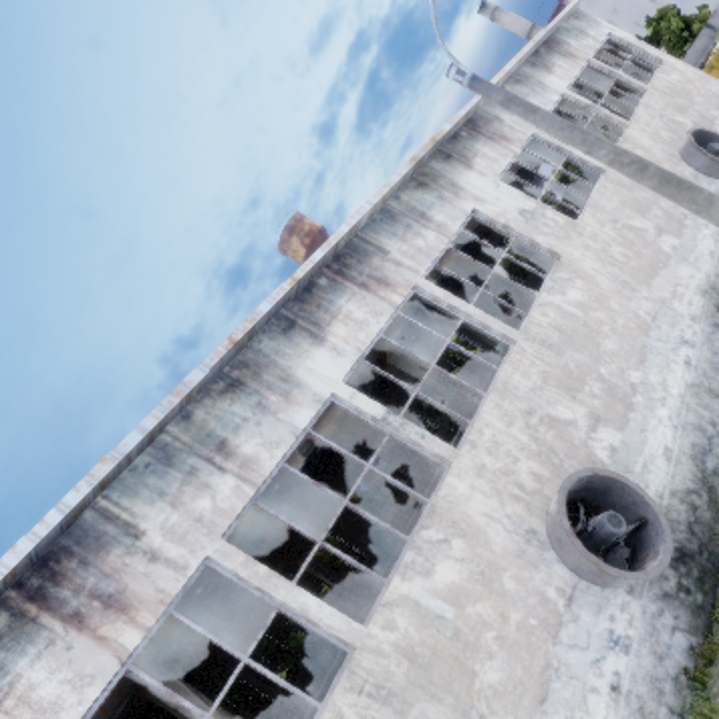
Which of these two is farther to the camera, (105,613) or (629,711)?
(629,711)

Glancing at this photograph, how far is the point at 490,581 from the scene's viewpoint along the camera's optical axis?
10.4m

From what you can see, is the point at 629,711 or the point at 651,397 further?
the point at 651,397

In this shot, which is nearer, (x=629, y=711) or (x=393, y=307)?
(x=629, y=711)

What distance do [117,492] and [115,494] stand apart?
1.8 inches

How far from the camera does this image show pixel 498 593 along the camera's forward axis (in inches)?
404

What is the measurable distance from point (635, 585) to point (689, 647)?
1.30 meters

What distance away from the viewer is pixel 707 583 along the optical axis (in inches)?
456

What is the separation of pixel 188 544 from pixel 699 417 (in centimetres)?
1169

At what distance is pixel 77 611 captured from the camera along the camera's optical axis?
27.3ft

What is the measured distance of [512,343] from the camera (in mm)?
14858

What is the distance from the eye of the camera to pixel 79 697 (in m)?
7.61

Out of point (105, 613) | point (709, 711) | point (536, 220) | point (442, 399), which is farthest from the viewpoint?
point (536, 220)

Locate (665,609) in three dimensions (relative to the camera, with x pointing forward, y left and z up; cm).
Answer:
(1093, -539, -443)

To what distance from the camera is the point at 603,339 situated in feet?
51.5

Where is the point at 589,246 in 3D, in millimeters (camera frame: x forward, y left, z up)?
(18335, -6255, 2936)

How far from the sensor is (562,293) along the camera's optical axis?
16.5 meters

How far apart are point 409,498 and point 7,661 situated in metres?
26.8

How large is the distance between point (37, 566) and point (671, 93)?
29.0 meters

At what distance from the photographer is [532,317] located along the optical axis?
15.5m

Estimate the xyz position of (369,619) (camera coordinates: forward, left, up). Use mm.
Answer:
(9514, -154, -4047)

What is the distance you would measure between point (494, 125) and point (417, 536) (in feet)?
50.3

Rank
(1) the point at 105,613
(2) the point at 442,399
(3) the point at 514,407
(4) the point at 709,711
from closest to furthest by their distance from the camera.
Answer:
(1) the point at 105,613, (4) the point at 709,711, (3) the point at 514,407, (2) the point at 442,399
